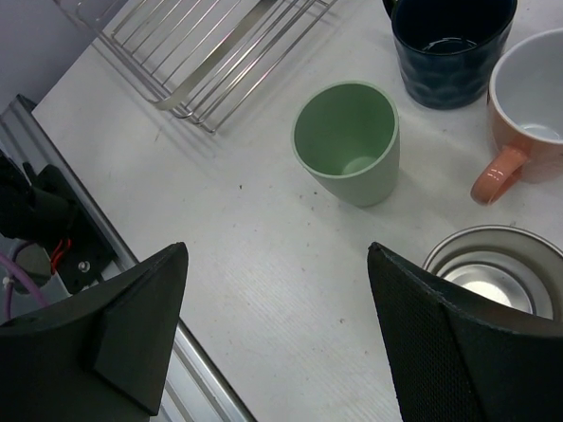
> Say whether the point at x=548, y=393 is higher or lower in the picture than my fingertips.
The point at x=548, y=393 is lower in the picture.
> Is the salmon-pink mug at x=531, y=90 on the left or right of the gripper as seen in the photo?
From what I can see, right.
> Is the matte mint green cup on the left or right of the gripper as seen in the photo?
From what I can see, right.
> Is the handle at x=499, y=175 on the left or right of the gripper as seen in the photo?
From what I can see, right.
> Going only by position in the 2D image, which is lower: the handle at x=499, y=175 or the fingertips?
The fingertips are lower in the 2D image.
